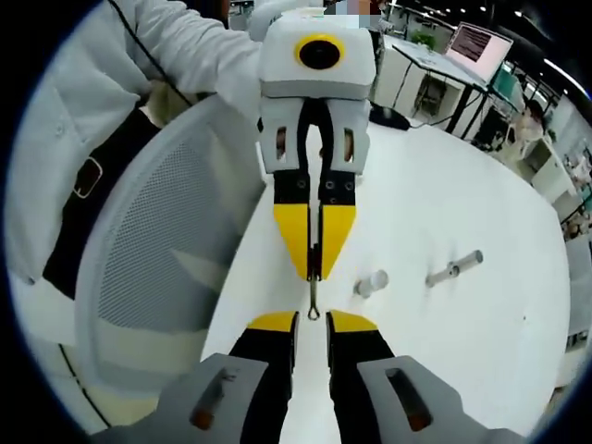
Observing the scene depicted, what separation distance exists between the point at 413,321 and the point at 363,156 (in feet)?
0.715

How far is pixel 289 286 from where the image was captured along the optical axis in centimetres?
23.4

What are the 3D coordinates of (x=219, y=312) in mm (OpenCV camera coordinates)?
(-109, 111, 217)

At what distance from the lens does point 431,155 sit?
0.349 m

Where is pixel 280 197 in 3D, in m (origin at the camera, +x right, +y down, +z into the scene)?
(-0.014, -0.016, 0.114)

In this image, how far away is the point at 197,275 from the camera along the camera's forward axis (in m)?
0.263

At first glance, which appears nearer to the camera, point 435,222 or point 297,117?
point 297,117

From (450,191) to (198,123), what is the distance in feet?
1.462

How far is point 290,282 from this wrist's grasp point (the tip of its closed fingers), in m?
0.114

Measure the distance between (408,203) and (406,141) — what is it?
7.12 inches

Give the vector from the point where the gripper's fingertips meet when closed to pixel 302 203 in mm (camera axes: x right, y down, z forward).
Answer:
(-5, -75, -12)

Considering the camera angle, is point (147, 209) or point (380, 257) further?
point (380, 257)

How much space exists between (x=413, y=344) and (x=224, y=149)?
38.2 cm

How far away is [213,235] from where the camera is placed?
0.281 metres

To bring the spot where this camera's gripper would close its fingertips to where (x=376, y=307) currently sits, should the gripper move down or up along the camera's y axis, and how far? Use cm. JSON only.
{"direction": "down", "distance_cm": 4.1}

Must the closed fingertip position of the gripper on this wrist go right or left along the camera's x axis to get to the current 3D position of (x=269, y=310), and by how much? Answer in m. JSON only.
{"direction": "left", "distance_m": 0.047}

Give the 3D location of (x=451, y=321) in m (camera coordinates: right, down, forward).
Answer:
(0.212, 0.139, 0.199)

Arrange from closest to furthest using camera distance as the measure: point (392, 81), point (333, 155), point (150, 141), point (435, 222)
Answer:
point (333, 155)
point (150, 141)
point (435, 222)
point (392, 81)

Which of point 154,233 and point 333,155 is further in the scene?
point 154,233

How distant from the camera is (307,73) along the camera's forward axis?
0.093 metres

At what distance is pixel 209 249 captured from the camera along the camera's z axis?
280 millimetres

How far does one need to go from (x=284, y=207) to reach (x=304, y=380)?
0.205 meters

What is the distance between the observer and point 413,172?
323 millimetres

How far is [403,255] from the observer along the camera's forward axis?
0.249 metres

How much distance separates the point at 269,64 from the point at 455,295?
1.129 feet

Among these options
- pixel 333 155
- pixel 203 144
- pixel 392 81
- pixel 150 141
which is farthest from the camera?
pixel 392 81

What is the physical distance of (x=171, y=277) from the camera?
0.698 ft
